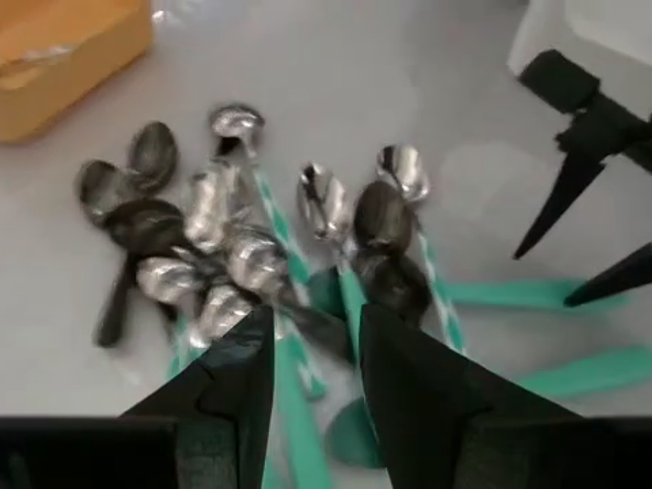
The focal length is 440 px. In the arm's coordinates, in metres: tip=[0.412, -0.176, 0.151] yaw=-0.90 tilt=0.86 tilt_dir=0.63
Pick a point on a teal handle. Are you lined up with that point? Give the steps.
Teal handle: at (621, 367)
Going straight down, the gripper lands at: (274, 418)
Error right in the image ≈ 0.198 m
Error up in the image ≈ 0.026 m
Image right, in the arm's axes = (cos(yaw), sin(yaw)) = (cos(-0.90), sin(-0.90)) = (0.622, -0.783)
Image up, in the arm's axes = (-sin(yaw), cos(yaw)) = (0.783, 0.622)
Move = error right · image right + error up · image up = 0.198 · (0.622, -0.783) + 0.026 · (0.783, 0.622) = (0.144, -0.139) m
Target = tip + move = (0.412, -0.176) + (0.144, -0.139) = (0.556, -0.315) m
Distance to move = √(0.144² + (-0.139)²) = 0.200 m
Lined up (within 0.02 m)? 0.200 ≥ 0.02, so no
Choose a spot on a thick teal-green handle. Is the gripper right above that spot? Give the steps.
Thick teal-green handle: at (307, 457)
Going straight down, the gripper lands at: (274, 418)
Error right in the image ≈ 0.016 m
Error up in the image ≈ -0.020 m
Image right, in the arm's axes = (cos(yaw), sin(yaw)) = (cos(-0.90), sin(-0.90)) = (0.622, -0.783)
Image up, in the arm's axes = (-sin(yaw), cos(yaw)) = (0.783, 0.622)
Move = error right · image right + error up · image up = 0.016 · (0.622, -0.783) + (-0.020) · (0.783, 0.622) = (-0.006, -0.025) m
Target = tip + move = (0.412, -0.176) + (-0.006, -0.025) = (0.406, -0.201) m
Distance to move = √((-0.006)² + (-0.025)²) = 0.026 m
Lined up (within 0.02 m)? 0.026 ≥ 0.02, so no
